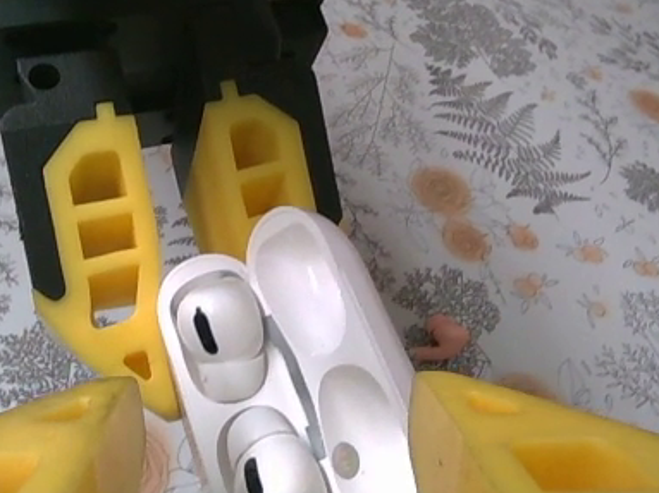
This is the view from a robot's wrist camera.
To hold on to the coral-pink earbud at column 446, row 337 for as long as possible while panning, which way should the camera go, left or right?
Right.
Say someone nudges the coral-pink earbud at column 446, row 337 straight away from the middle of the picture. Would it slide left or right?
Right.
